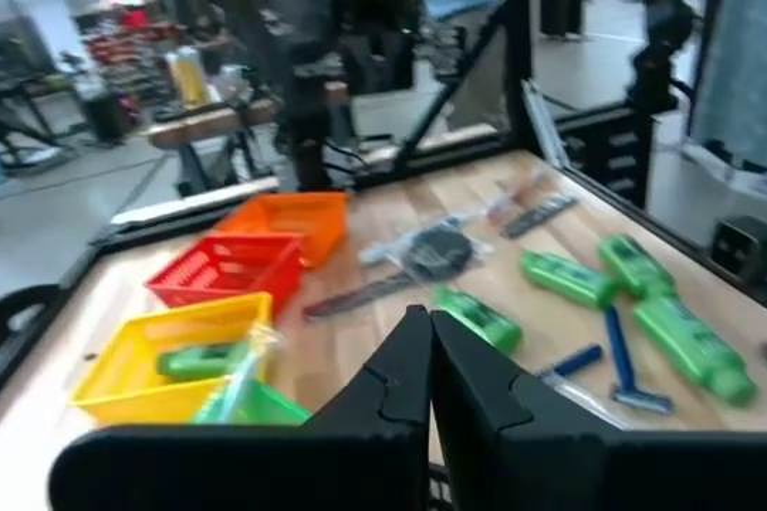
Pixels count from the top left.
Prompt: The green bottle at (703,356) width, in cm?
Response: 3.8 centimetres

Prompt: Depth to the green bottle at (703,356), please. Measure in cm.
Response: 32.7 centimetres

